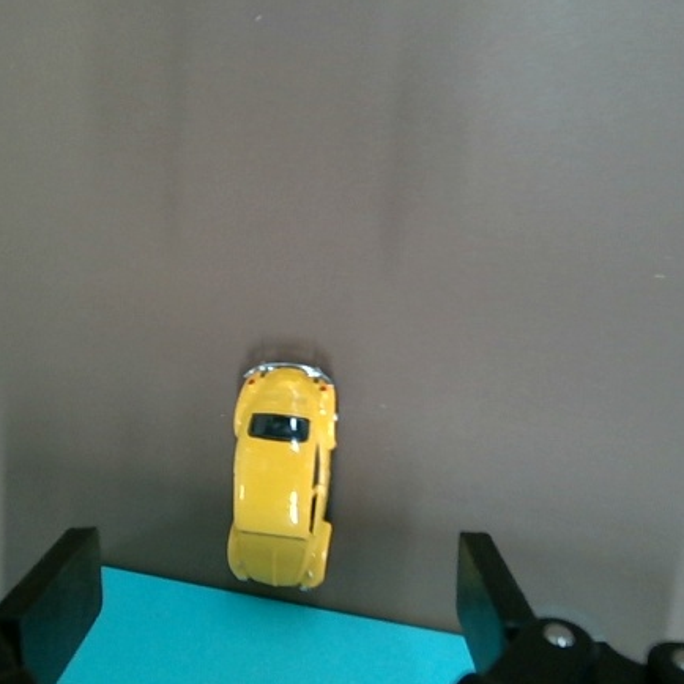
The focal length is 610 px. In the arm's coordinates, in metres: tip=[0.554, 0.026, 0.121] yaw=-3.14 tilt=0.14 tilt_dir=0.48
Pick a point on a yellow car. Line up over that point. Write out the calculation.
Yellow car: pixel (284, 415)
Going straight down, the gripper lands at: (328, 413)
Offset right in the image ~ -0.018 m
Offset up in the image ~ 0.002 m
Image right, in the arm's axes = (cos(yaw), sin(yaw)) = (cos(-3.14), sin(-3.14)) = (-1.000, -0.002)
Image up, in the arm's axes = (-sin(yaw), cos(yaw)) = (0.002, -1.000)
Move = offset right * image right + offset up * image up = -0.018 * (-1.000, -0.002) + 0.002 * (0.002, -1.000) = (0.018, -0.002) m
Target = tip + move = (0.554, 0.026) + (0.018, -0.002) = (0.572, 0.024) m
Length of the move = sqrt(0.018**2 + (-0.002)**2) = 0.018 m
Lined up before the move (within 0.02 m)? 0.018 < 0.02, so yes
